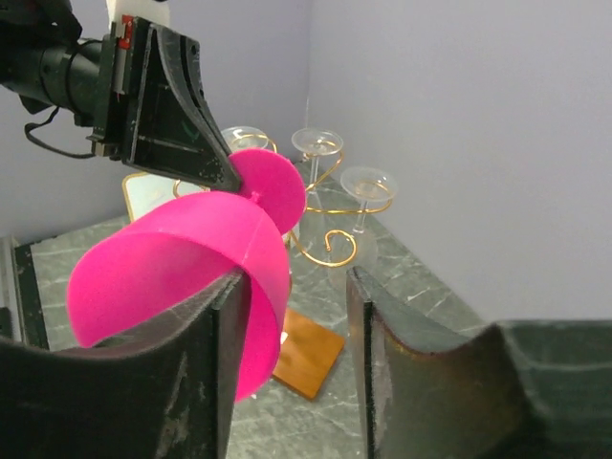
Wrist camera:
Query: Give me the depth of the spot at pixel <243, 160>.
Result: 278 millimeters, roughly.
Query: What distance is the spot at pixel <388, 246> from the camera at?
Result: The camera is 857 millimeters from the spot at pixel <388, 246>.
Query: Estimate how far the spot at pixel <243, 160> lies from the spot at pixel <388, 246> in the physical scene.
Result: Roughly 627 millimeters.
